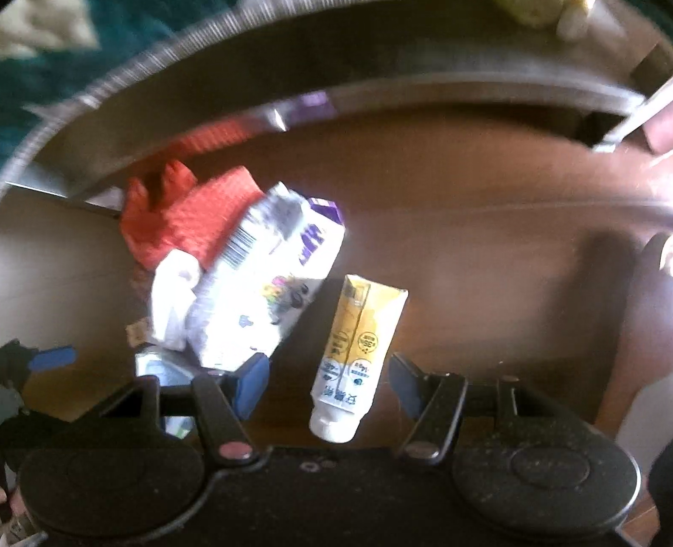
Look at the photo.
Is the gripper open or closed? The gripper is open.
Figure out whether the spot at pixel (x=557, y=174) or the spot at pixel (x=216, y=423) is nearer the camera. Answer in a sentence. That would be the spot at pixel (x=216, y=423).
What's the z-distance of the spot at pixel (x=223, y=419) from the camera in millimetres? Tell me briefly. Depth: 66 mm.
What depth does the camera see the spot at pixel (x=219, y=179) at in millimetres? Tell me briefly. 248 mm.
Of the orange cloth @ (x=189, y=214) and the spot at pixel (x=110, y=373), which has the smaller depth? Answer in a sentence. The nearer one is the orange cloth @ (x=189, y=214).
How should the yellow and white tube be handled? Grip it gently, without squeezing hard
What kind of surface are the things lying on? A brown, wood-like surface
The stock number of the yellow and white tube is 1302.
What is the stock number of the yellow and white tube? The tube's stock number is 1302.
